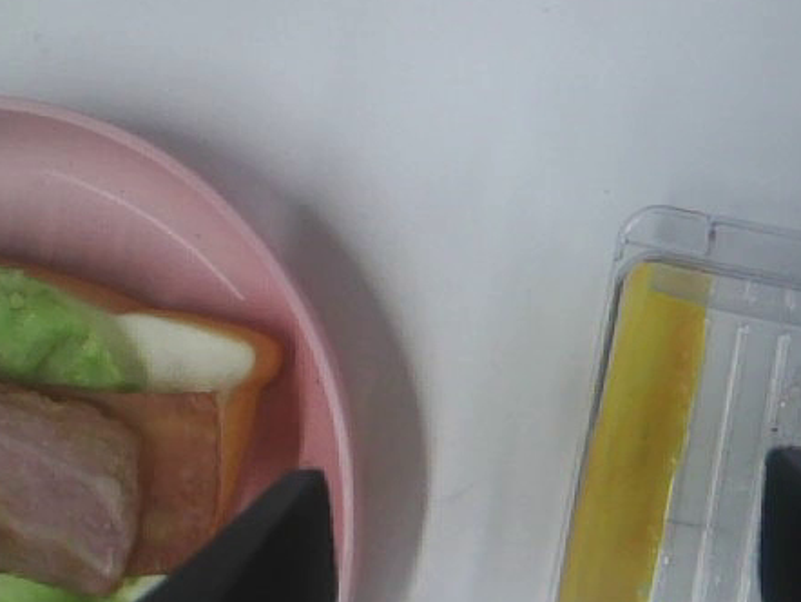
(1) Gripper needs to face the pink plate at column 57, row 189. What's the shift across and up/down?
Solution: left: 0.125 meters and up: 0.009 meters
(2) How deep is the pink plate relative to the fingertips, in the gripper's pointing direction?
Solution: 0.141 meters
